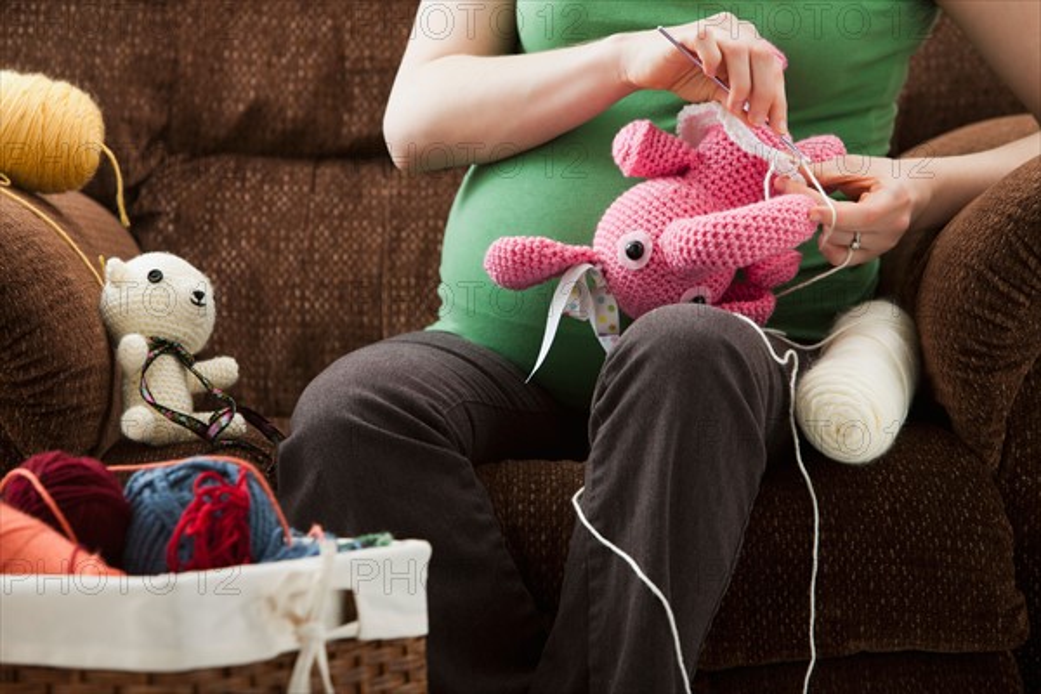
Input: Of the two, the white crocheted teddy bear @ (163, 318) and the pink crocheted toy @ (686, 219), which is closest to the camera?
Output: The pink crocheted toy sits closer.
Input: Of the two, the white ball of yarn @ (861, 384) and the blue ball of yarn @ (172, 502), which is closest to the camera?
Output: The blue ball of yarn sits closer.
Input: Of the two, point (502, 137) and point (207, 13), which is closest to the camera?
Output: Point (502, 137) sits closer.
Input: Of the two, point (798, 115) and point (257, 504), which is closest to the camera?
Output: Point (257, 504) sits closer.
